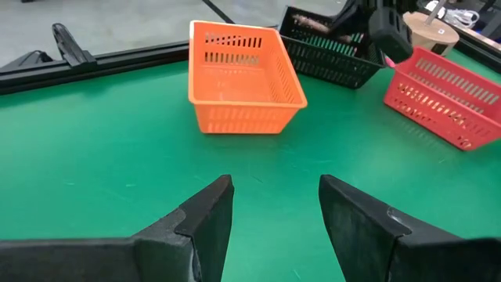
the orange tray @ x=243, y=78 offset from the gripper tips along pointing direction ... 263mm.
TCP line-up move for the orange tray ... Left 23mm and up 19mm.
